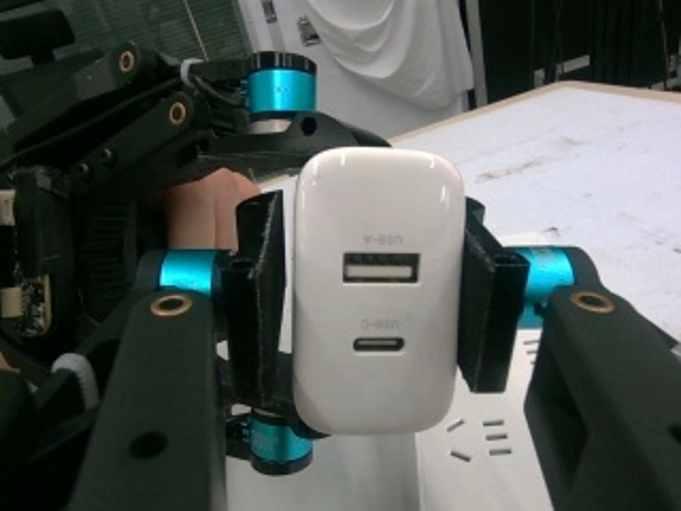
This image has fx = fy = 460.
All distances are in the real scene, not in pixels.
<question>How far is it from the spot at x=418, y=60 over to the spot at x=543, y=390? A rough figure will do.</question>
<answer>about 175 cm</answer>
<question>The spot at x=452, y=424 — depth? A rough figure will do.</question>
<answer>about 18 cm</answer>
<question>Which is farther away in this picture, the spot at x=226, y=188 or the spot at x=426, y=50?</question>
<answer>the spot at x=426, y=50</answer>
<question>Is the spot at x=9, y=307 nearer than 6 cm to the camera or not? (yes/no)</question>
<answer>no</answer>
